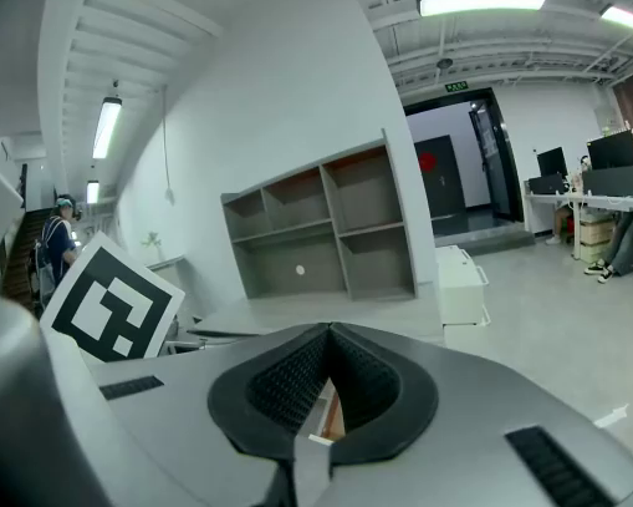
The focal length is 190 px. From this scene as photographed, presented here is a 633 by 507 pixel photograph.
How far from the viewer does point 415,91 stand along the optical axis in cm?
188.3

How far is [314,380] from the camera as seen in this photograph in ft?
0.315

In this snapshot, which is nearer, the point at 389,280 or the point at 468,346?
the point at 389,280

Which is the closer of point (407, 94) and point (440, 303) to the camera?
point (440, 303)

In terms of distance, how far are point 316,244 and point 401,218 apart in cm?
39.8

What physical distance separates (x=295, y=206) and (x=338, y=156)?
0.338 metres

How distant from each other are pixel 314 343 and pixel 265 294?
1.027 metres

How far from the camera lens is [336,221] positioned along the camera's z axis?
69.4 centimetres

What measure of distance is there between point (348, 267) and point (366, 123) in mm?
584

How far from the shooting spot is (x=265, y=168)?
0.881m

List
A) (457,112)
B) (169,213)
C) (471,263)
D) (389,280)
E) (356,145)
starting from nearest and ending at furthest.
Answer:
(356,145), (389,280), (471,263), (169,213), (457,112)

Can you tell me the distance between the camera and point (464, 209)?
11.933 ft

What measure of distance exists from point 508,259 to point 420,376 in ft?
9.861

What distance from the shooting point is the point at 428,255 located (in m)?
0.665

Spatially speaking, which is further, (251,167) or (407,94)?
(407,94)

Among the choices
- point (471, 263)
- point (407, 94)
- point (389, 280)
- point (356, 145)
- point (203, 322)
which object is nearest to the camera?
point (356, 145)

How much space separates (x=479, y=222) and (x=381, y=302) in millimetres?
3854

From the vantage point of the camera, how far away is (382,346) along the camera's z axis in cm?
8.1

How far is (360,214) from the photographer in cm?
73.7

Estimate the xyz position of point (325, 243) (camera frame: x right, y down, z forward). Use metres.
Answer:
(0.039, -0.045, 0.854)

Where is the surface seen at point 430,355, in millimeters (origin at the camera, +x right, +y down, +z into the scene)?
(48, 46, 69)

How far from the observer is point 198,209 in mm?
1235

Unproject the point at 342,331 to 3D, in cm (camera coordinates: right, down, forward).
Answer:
(1.4, 4.4, 10.1)
